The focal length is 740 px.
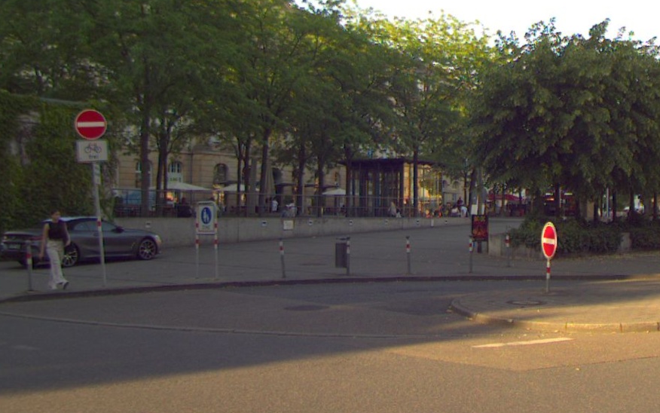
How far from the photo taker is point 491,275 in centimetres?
1826

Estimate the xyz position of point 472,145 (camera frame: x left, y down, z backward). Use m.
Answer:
(-4.58, -1.87, -23.34)

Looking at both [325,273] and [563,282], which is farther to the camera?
[325,273]

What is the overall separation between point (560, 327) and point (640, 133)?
17.0 meters

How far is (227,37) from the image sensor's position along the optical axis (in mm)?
33241

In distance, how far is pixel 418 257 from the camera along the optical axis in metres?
22.0

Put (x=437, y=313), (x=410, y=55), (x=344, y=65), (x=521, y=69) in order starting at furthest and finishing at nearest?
(x=410, y=55), (x=344, y=65), (x=521, y=69), (x=437, y=313)

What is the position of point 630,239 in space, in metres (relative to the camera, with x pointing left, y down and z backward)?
(-10.97, 1.14, -25.96)

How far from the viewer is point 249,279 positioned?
1710cm

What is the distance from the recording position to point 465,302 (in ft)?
38.6

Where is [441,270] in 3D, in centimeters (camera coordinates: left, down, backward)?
(-282, 155, -1832)

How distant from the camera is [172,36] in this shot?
28679mm

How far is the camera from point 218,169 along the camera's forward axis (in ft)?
263

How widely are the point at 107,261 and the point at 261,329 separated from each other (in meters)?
12.8

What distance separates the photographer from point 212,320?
1131cm

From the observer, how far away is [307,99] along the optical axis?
116ft

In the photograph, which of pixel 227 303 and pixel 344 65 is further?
pixel 344 65

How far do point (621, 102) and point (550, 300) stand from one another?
533 inches

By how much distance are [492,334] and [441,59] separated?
37.6 meters

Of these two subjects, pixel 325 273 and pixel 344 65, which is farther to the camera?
pixel 344 65

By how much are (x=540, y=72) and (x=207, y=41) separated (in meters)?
12.9

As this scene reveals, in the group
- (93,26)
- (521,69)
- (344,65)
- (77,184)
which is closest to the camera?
(521,69)

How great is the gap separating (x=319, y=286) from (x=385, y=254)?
25.8ft
